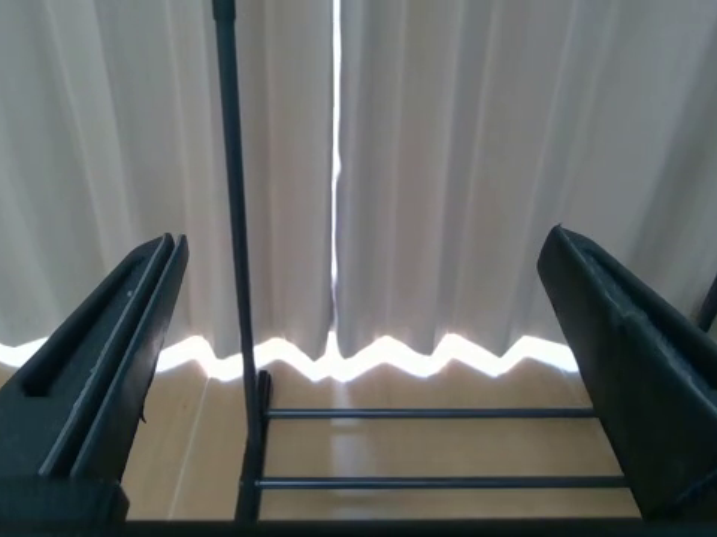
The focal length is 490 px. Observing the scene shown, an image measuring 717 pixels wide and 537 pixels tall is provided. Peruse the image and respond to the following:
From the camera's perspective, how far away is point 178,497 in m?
0.81

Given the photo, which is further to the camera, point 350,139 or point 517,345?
point 517,345

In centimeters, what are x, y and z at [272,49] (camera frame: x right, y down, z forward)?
(-14.9, -37.7, 82.7)

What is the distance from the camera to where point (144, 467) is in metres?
0.86

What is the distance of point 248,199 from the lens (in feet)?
3.09

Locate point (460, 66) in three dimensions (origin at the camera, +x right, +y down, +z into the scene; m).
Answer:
(0.173, -0.346, 0.841)

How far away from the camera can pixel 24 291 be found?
3.351 feet

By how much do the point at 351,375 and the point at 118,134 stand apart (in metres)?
0.69

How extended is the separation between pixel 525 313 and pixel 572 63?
0.52 metres

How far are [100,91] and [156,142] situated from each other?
0.12 m

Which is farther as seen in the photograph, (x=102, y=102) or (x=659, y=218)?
(x=659, y=218)

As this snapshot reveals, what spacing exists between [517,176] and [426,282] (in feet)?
0.92

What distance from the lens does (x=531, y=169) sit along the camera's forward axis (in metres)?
0.94

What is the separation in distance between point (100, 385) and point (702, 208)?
45.06 inches

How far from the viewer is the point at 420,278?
3.438ft

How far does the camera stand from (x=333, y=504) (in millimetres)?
848

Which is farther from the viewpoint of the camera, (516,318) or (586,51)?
(516,318)

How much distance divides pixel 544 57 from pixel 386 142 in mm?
300

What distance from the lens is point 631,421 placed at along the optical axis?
0.16 m

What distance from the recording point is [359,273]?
103.1 cm

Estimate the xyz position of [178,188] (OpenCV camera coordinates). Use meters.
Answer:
(-0.357, -0.158, 0.938)
